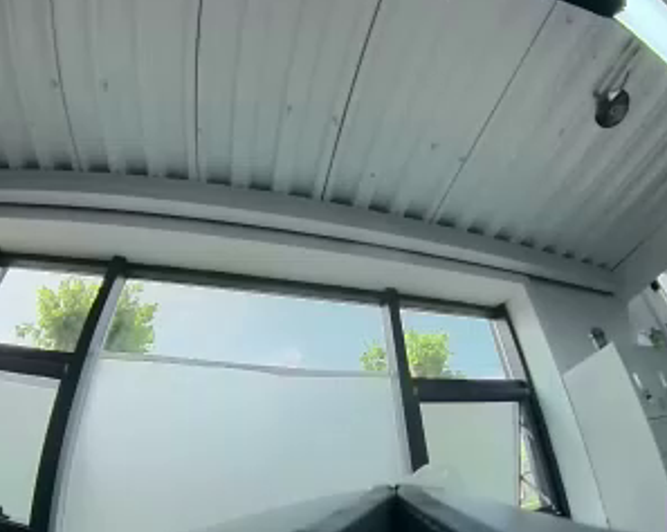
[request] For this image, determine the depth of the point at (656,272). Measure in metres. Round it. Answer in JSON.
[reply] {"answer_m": 2.0}
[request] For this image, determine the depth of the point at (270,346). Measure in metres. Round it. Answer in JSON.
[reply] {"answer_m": 1.8}
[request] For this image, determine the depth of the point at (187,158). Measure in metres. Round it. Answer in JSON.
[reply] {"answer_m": 1.8}
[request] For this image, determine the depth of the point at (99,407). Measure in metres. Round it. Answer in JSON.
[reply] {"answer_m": 1.4}
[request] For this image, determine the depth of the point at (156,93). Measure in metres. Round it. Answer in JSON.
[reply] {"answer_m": 1.5}
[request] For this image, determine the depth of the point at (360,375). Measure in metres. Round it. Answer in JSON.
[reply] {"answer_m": 1.8}
